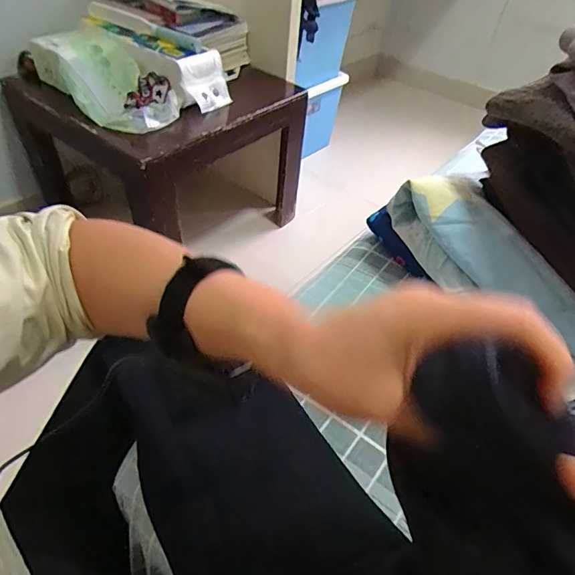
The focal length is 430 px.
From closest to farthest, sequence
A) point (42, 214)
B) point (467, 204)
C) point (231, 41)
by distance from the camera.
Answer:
point (42, 214) < point (467, 204) < point (231, 41)

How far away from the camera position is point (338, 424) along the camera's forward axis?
0.482 m

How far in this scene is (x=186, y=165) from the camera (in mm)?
985

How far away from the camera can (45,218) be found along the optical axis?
1.022 ft

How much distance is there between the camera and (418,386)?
8.28 inches

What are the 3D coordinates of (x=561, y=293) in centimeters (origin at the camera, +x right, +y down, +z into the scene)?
(30.9, 0.6, 49.0)

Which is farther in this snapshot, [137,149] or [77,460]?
[137,149]

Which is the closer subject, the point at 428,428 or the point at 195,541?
the point at 428,428

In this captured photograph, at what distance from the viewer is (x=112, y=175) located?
1055 mm

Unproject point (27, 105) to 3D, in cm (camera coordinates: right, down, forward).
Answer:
(-62.4, -43.7, 104.2)

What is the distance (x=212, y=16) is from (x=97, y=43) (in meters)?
0.304

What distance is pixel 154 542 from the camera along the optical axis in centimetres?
43.5

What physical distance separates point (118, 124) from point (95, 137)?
0.198ft

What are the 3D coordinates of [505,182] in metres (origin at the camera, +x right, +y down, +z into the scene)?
(0.296, -0.143, 0.591)

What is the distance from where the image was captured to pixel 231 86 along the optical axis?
4.029ft

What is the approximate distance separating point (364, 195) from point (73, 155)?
1192mm

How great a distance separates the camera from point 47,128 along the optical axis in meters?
1.050

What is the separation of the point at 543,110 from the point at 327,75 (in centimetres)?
133.5

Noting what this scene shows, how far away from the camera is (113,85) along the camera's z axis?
102.2 cm

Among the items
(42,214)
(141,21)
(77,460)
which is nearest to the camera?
(42,214)

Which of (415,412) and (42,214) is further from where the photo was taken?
(42,214)

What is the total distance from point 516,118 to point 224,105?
0.783 metres

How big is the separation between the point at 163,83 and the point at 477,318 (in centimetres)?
102.0
